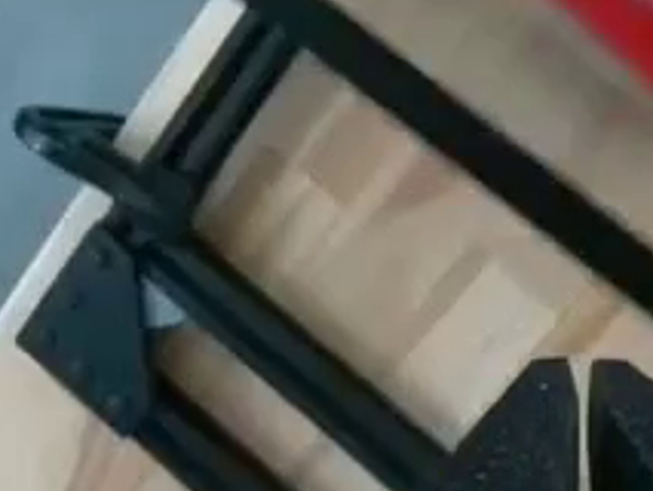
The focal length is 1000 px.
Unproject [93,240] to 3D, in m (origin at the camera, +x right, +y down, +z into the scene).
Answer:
(-0.087, -0.002, 0.402)

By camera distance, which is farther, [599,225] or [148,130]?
[148,130]

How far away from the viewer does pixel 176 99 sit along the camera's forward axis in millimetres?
402

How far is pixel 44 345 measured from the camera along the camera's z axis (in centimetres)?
41.3

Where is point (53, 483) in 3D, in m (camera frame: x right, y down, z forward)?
(-0.110, 0.098, 0.437)

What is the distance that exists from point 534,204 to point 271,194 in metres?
0.226

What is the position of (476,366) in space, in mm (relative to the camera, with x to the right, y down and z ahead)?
(58, 46, 374)

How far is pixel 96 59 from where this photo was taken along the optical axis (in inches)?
54.04

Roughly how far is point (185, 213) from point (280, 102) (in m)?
0.056

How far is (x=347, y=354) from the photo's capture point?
0.393 m

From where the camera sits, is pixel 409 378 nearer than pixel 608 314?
No

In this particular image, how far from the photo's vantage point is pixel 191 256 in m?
0.397

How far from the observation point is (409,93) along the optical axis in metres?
0.187

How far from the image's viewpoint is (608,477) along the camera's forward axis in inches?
3.38

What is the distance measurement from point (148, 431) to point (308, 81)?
149mm

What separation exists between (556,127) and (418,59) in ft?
0.113

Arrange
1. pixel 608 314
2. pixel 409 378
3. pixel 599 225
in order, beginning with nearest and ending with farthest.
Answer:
pixel 599 225, pixel 608 314, pixel 409 378

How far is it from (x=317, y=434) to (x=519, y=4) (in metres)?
0.222

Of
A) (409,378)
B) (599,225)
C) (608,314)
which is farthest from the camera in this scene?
(409,378)

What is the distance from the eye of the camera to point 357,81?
19.1 cm

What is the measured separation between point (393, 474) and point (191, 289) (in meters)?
0.104

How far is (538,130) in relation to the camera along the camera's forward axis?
0.697 ft
